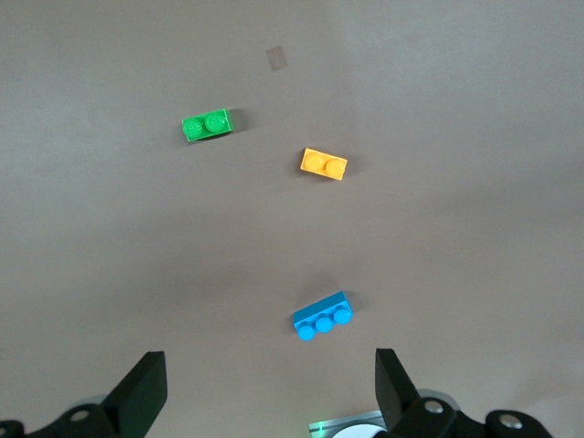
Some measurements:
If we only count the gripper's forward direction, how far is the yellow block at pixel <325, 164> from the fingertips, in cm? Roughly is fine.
35
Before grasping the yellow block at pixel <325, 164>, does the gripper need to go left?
Nope
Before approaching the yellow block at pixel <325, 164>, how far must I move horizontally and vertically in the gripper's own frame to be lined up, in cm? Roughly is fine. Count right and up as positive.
[5, 11]
